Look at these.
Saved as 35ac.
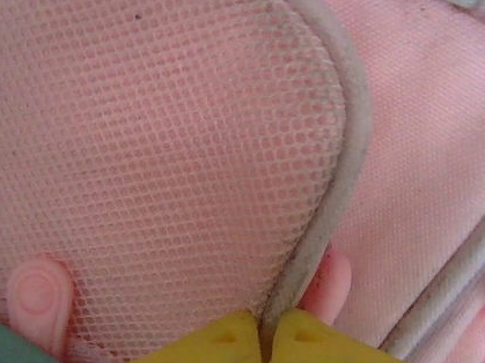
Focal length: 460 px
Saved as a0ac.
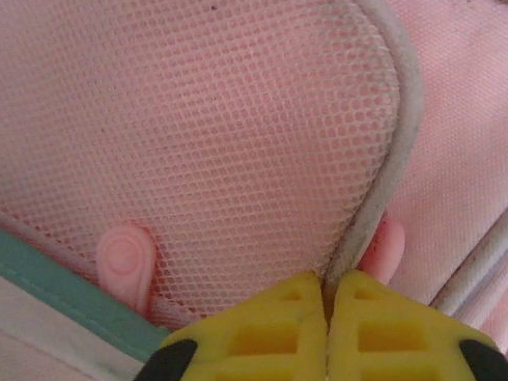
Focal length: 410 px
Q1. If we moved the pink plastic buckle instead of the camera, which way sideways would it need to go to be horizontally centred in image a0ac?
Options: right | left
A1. right

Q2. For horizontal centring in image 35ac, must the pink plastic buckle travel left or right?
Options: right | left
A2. right

